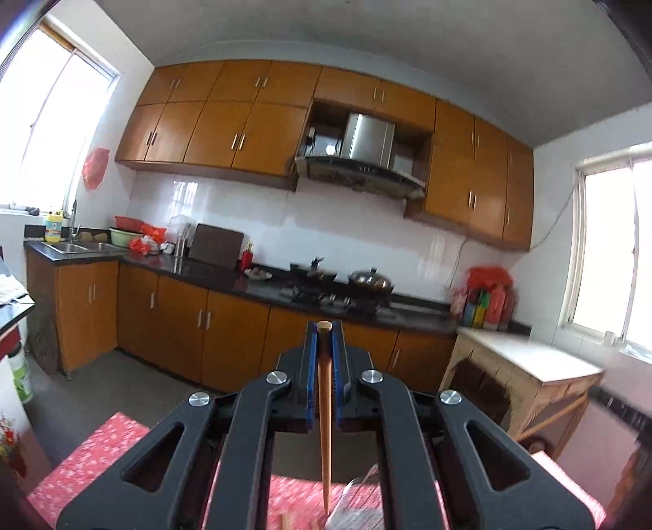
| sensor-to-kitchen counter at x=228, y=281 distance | 1.5 meters |
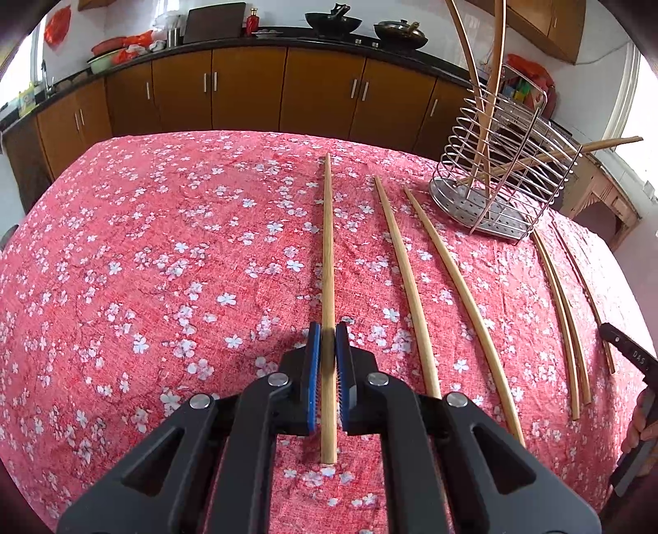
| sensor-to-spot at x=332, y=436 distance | 0.1 meters |
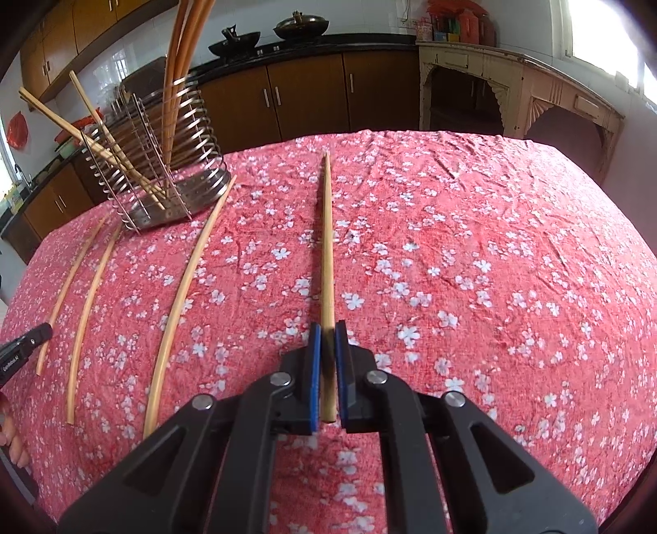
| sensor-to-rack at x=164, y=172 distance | 0.2 meters |
